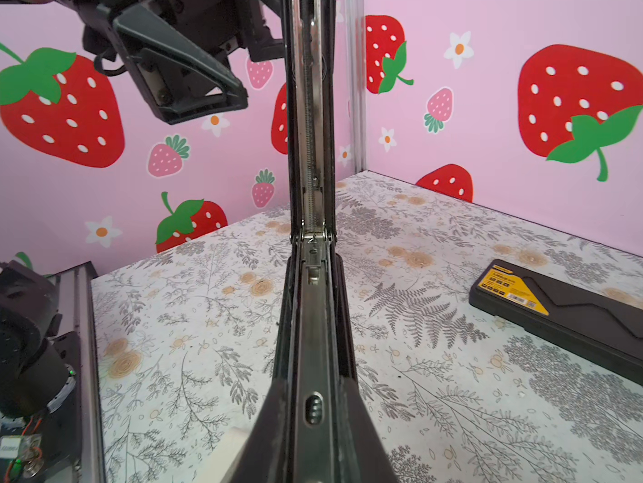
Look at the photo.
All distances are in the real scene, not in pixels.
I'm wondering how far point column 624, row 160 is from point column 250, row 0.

Approx. 58.8cm

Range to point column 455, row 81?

Approx. 64.0cm

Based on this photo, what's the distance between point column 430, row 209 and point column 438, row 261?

Approx. 18.6cm

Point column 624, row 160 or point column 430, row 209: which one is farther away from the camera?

Point column 430, row 209

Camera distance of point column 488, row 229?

Approx. 57.8cm

